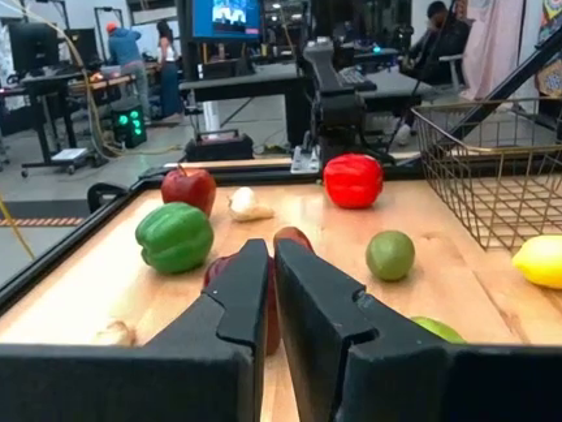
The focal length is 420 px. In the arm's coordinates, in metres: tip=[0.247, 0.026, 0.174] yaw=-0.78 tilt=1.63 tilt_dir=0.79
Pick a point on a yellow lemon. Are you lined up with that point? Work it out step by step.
Yellow lemon: at (560, 261)
Going straight down, the gripper lands: below the image
Gap right in the image ~ 0.273 m
Gap up in the image ~ 0.249 m
Image right, in the arm's axes = (cos(yaw), sin(yaw)) = (cos(-0.78), sin(-0.78)) = (0.711, -0.703)
Image up, in the arm's axes = (-sin(yaw), cos(yaw)) = (0.703, 0.711)
Move = gap right * image right + gap up * image up = 0.273 * (0.711, -0.703) + 0.249 * (0.703, 0.711) = (0.369, -0.015) m
Goal = tip + move = (0.247, 0.026) + (0.369, -0.015) = (0.616, 0.011) m
Distance to move = sqrt(0.369**2 + (-0.015)**2) = 0.369 m
Lined up (within 0.02 m)? 0.369 >= 0.02, so no
